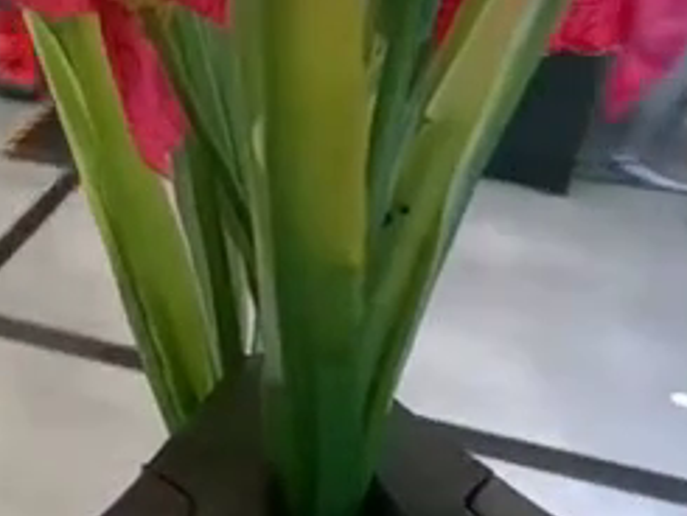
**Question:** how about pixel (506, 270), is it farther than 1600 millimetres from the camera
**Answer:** Yes

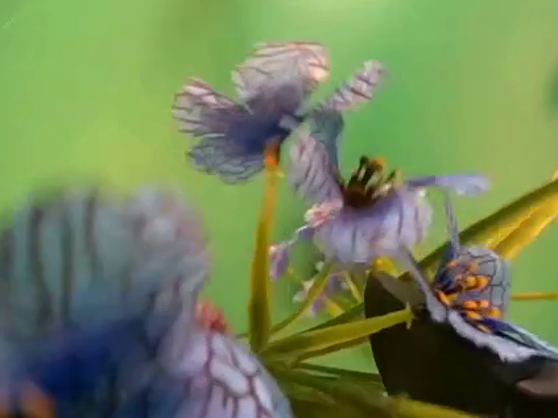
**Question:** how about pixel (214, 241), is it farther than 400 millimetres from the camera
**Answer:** No

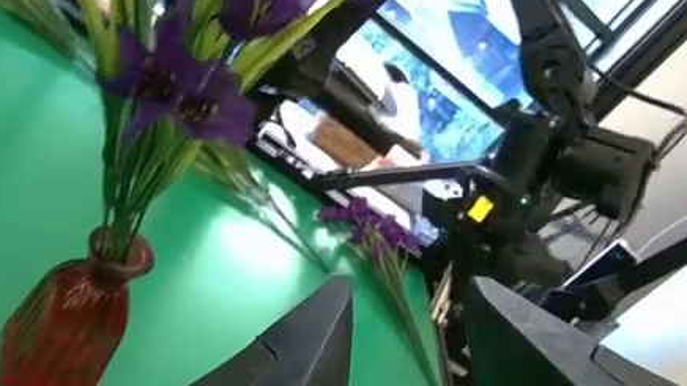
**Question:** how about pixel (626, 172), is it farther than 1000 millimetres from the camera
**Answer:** No

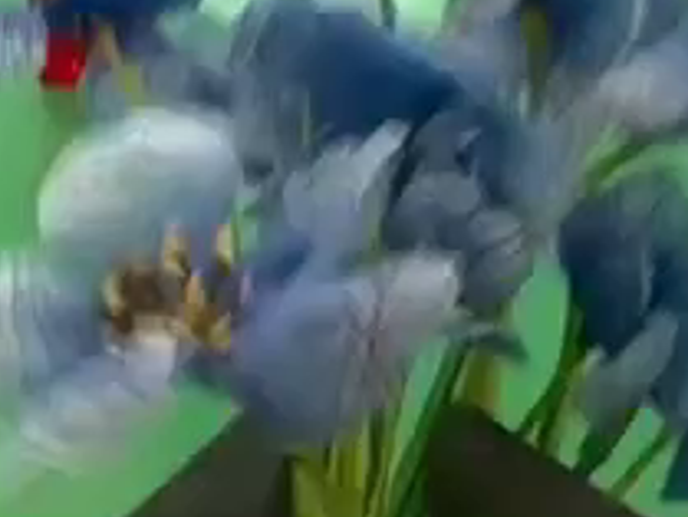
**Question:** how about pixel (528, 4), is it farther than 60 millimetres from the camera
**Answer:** Yes

